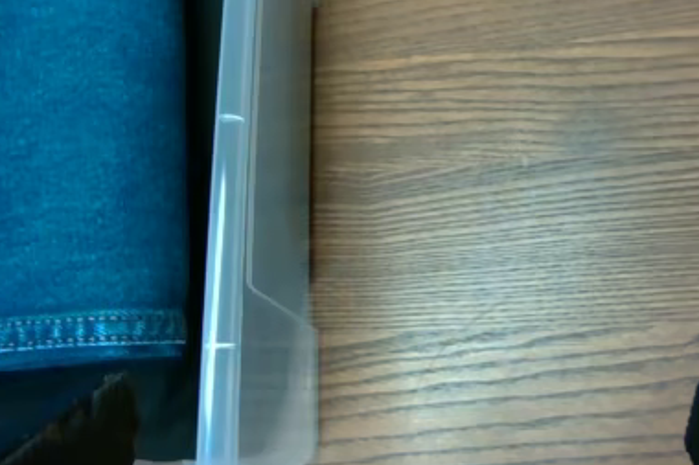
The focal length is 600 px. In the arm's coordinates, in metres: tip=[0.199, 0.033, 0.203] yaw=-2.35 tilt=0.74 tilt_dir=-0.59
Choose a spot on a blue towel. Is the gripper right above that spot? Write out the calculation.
Blue towel: at (10, 236)
Going straight down, the gripper lands at: (484, 385)
Offset right in the image ≈ -0.163 m
Offset up in the image ≈ 0.051 m
Image right, in the arm's axes = (cos(yaw), sin(yaw)) = (cos(-2.35), sin(-2.35)) = (-0.703, -0.711)
Image up, in the arm's axes = (-sin(yaw), cos(yaw)) = (0.711, -0.703)
Move = offset right × image right + offset up × image up = -0.163 × (-0.703, -0.711) + 0.051 × (0.711, -0.703) = (0.151, 0.080) m
Goal = tip + move = (0.199, 0.033) + (0.151, 0.080) = (0.350, 0.113) m
Distance to move = √(0.151² + 0.080²) = 0.171 m
Lined up (within 0.02 m)? 0.171 ≥ 0.02, so no
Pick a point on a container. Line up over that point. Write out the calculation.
Container: at (256, 414)
Going straight down, the gripper lands at: (484, 385)
Offset right in the image ≈ -0.074 m
Offset up in the image ≈ -0.009 m
Image right, in the arm's axes = (cos(yaw), sin(yaw)) = (cos(-2.35), sin(-2.35)) = (-0.703, -0.711)
Image up, in the arm's axes = (-sin(yaw), cos(yaw)) = (0.711, -0.703)
Move = offset right × image right + offset up × image up = -0.074 × (-0.703, -0.711) + (-0.009) × (0.711, -0.703) = (0.046, 0.059) m
Goal = tip + move = (0.199, 0.033) + (0.046, 0.059) = (0.245, 0.092) m
Distance to move = √(0.046² + 0.059²) = 0.075 m
Lined up already (within 0.02 m)? 0.075 ≥ 0.02, so no
